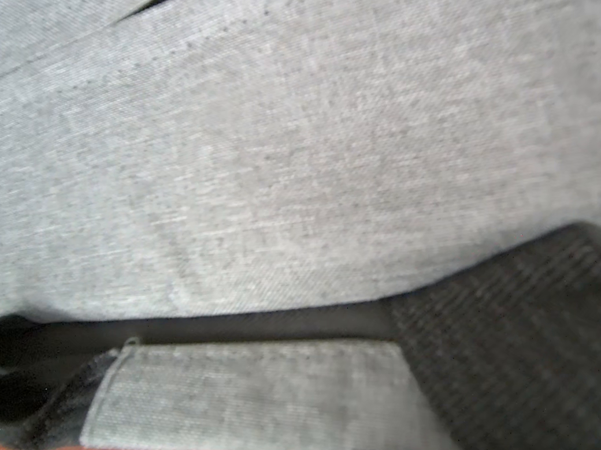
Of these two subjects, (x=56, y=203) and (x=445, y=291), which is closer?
(x=445, y=291)

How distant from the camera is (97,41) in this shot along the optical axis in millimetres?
119

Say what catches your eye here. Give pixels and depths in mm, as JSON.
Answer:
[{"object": "carry handle", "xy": [259, 396], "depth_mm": 91}]

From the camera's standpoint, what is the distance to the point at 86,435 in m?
0.111

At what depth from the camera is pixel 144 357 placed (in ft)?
0.363

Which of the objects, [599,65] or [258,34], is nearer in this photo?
[599,65]

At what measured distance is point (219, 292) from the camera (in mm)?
105

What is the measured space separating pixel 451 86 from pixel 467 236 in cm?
2.9

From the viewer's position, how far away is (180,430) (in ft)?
0.321

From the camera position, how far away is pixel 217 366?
0.098 meters

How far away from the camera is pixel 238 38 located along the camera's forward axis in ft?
0.306

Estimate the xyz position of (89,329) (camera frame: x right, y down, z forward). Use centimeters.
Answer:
(-5.9, 2.7, 13.2)

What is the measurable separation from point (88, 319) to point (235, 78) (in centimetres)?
8.1

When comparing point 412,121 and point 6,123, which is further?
point 6,123

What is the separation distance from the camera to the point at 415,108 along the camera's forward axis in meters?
0.076

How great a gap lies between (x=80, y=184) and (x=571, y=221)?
129 mm

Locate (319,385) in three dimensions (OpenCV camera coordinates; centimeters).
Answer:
(0.5, 3.1, 8.5)

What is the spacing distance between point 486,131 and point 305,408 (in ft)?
0.211
